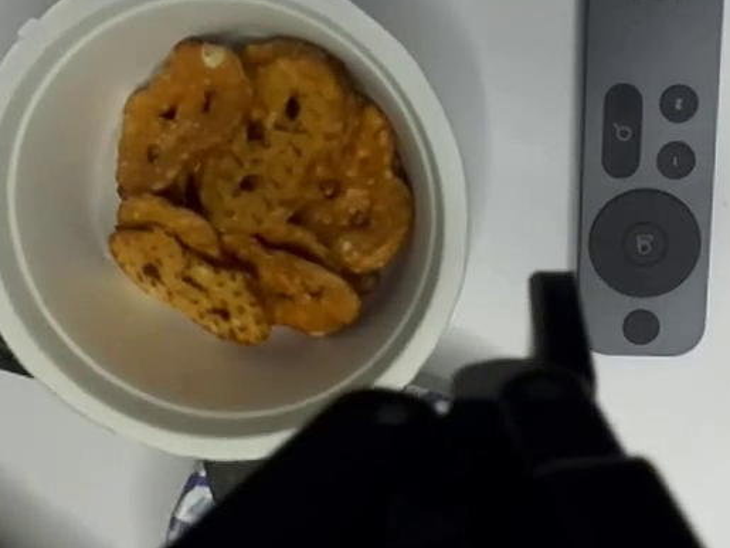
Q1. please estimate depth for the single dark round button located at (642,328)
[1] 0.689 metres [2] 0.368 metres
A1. 2

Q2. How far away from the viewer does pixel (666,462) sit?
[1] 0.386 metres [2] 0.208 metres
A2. 1

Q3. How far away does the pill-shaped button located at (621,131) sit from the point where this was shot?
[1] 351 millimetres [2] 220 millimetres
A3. 1

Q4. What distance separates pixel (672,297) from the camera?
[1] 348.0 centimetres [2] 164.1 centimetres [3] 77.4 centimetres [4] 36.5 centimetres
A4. 4

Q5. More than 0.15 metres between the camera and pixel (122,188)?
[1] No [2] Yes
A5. 2

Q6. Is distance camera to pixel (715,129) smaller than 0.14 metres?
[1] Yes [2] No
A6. 2

